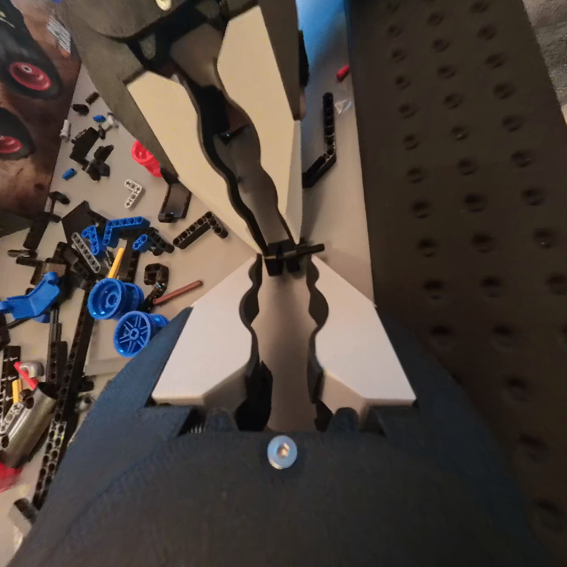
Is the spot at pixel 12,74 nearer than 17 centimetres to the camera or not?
no
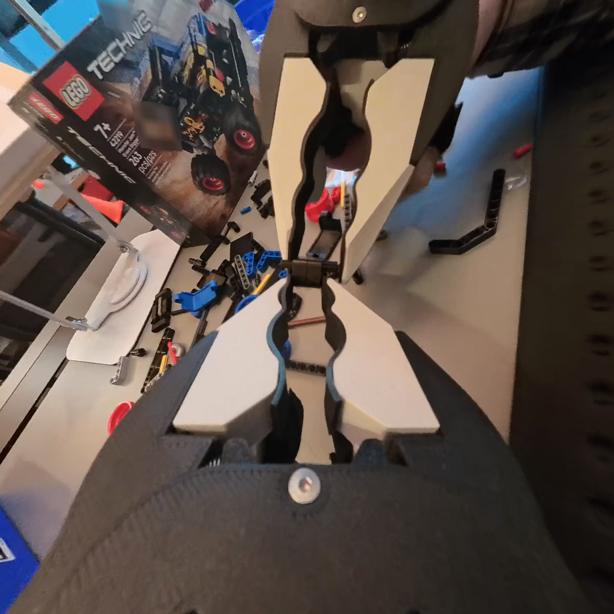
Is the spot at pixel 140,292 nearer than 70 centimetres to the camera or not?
yes
